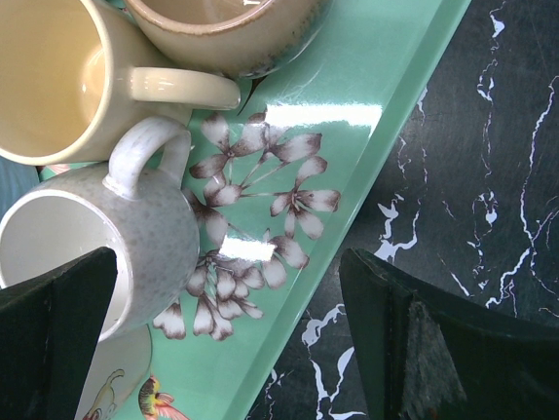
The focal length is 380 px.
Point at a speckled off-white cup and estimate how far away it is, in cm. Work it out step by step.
Location: (121, 205)
Endpoints: (71, 170), (159, 312)
Span in the image = sqrt((159 - 71)**2 + (312 - 170)**2) = 167 px
Real span ~ 8.5 cm
Depth = focal length * real span / span in the image = 380 * 8.5 / 167 = 19.3 cm
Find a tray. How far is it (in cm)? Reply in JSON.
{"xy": [317, 125], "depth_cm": 23.0}
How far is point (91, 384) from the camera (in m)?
0.208
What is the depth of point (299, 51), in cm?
18.2
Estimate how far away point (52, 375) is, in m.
0.097
